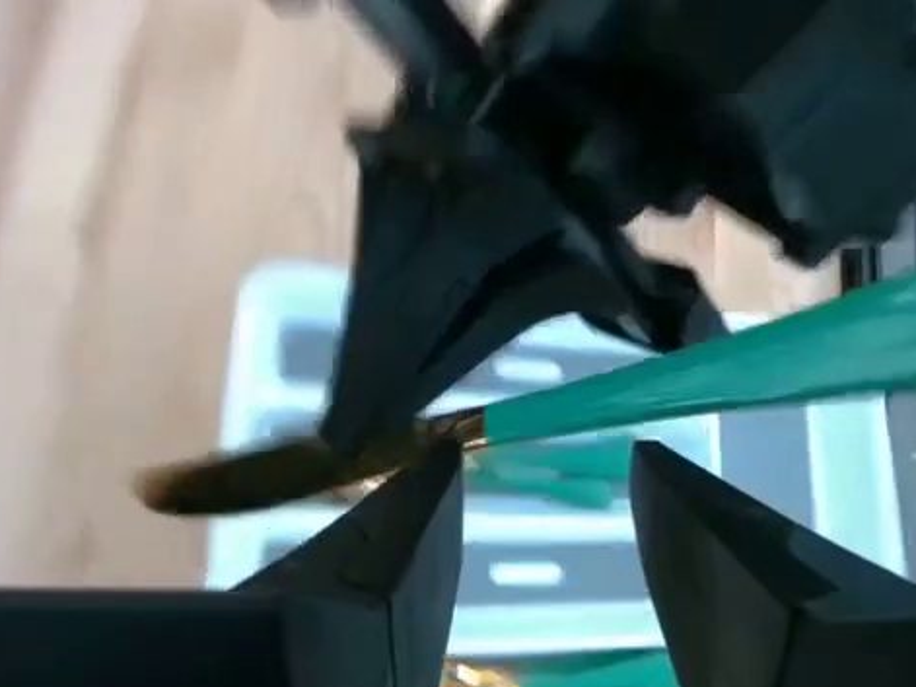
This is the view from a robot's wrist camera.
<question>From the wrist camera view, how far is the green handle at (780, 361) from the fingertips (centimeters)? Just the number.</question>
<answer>4.2</answer>
